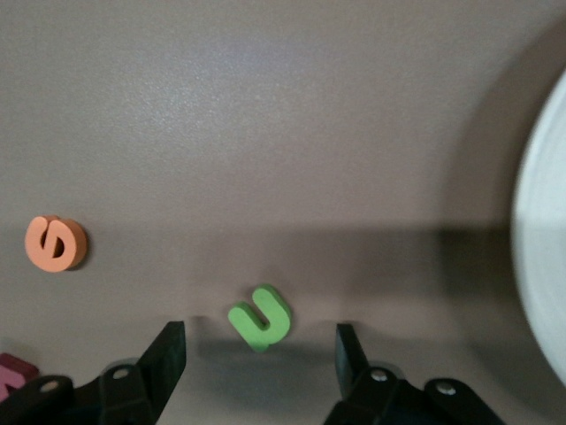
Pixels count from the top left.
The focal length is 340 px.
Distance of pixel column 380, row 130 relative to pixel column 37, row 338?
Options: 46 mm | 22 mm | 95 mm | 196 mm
196 mm
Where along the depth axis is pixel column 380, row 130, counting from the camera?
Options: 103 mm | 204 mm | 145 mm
145 mm
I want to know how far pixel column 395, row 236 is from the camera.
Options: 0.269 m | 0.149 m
0.149 m
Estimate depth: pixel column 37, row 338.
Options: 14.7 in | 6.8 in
6.8 in
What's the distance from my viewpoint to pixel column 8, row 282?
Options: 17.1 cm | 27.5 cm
17.1 cm
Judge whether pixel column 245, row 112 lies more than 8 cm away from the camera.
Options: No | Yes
Yes
